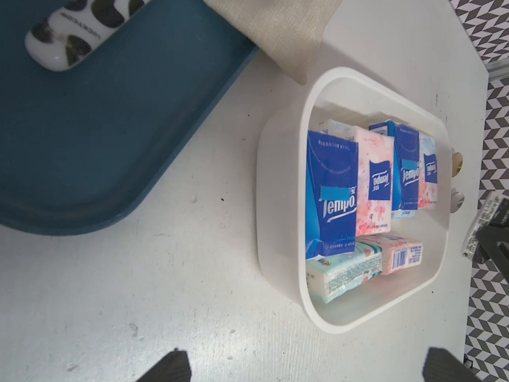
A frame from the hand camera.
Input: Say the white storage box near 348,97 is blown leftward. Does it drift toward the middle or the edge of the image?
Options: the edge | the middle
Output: the middle
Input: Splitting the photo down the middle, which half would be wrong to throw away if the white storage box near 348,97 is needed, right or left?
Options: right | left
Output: right
